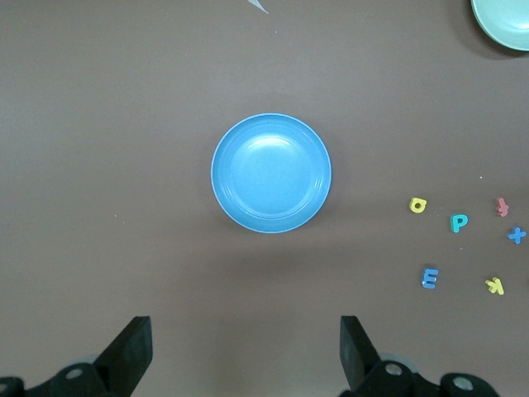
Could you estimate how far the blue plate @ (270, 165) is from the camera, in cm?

Roughly 54.3 cm.

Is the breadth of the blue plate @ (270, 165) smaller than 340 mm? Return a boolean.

true

